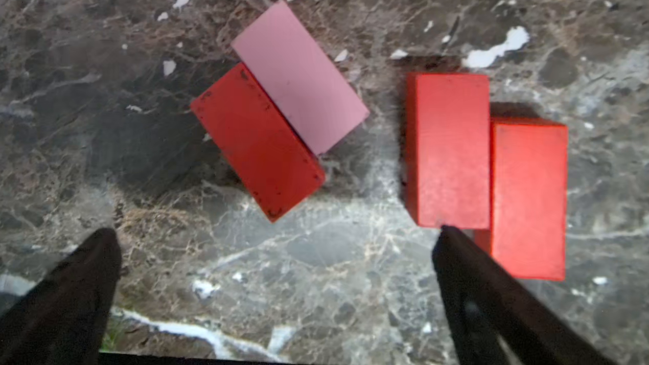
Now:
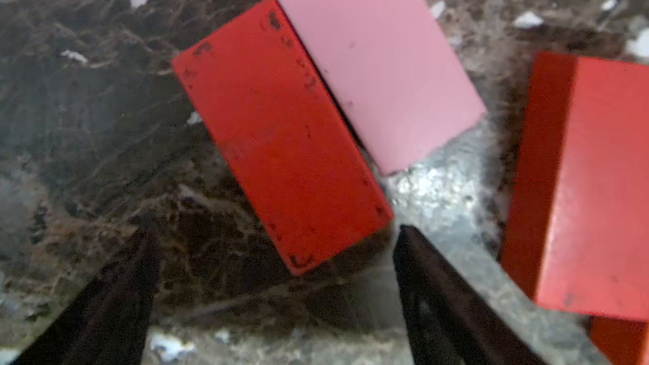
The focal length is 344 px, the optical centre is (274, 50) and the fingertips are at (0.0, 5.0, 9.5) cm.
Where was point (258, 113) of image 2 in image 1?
[240, 128]
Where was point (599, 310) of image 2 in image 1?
[456, 224]
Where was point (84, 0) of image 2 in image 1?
[137, 75]
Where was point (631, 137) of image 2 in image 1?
[455, 118]
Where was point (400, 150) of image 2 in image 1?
[323, 141]
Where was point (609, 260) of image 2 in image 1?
[456, 193]
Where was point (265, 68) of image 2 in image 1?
[242, 102]
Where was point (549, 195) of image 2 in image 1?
[416, 159]
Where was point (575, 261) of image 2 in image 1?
[436, 196]
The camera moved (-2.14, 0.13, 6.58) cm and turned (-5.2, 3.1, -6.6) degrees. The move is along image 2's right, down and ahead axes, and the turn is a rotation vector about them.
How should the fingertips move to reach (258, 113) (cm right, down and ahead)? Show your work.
Same point in image 1: (240, 128)
Lens distortion: small
Corrected for the turn = (240, 128) rotated by (5.2, -3.1, 6.6) degrees = (215, 91)
Disparity in x = 215 - 258 = -43 px
Pixels from centre = 215 - 274 = -59 px
Depth = (focal length × move right - pixels from centre × move ahead) / disparity = (344 × (-2.14) - (-59) × 6.58) / (-43) = (-736.16 - (-388.22)) / (-43) = -347.94 / (-43) = 8.1 cm
Right of the camera = (x - centre x) × depth / focal length = (258 - 274) × 8.1 / 344 = -0.4 cm
Down from the camera = (y - centre y) × depth / focal length = (113 - 50) × 8.1 / 344 = 1.5 cm
From the fingertips = (right, down, depth) - fingertips = (-0.4, 1.5, 8.1) - (0.0, 5.0, 9.5) = (-0.4, -3.5, -1.4) cm
Is that point where the fingertips would close? no
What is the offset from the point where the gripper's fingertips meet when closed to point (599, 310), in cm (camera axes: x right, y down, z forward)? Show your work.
Same point in image 1: (456, 224)
Lens distortion: small
Corrected for the turn = (456, 224) rotated by (5.2, -3.1, 6.6) degrees = (408, 200)
Disparity in x = 408 - 599 = -191 px
Pixels from centre = 408 - 274 = 134 px
Depth = (focal length × move right - pixels from centre × move ahead) / disparity = (344 × (-2.14) - 134 × 6.58) / (-191) = (-736.16 - 881.72) / (-191) = -1617.88 / (-191) = 8.5 cm
Right of the camera ≈ 8.1 cm
Down from the camera ≈ 6.0 cm
From the fingertips = (right, down, depth) - fingertips = (8.1, 6.0, 8.5) - (0.0, 5.0, 9.5) = (8.1, 1.0, -1.0) cm
Is that point where the fingertips would close? no
